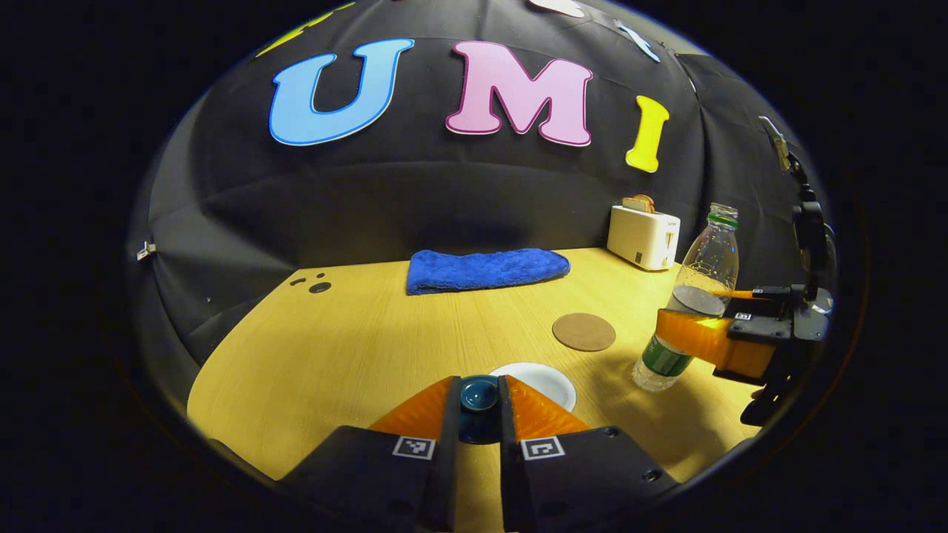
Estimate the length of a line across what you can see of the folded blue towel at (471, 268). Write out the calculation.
Real size: about 35.8 cm
Edges: (407, 273), (569, 262)
Size in the image = sqrt((569 - 407)^2 + (273 - 262)^2) = 162 px
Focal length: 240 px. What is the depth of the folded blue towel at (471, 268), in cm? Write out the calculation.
Depth = focal length * real size / size in the image = 240 * 35.8 / 162 = 53.0 cm
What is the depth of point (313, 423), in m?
0.148
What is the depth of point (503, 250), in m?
0.647
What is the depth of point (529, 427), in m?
0.077
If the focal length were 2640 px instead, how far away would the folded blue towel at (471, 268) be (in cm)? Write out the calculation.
Depth = focal length * real size / size in the image = 2640 * 35.8 / 162 = 583.4 cm
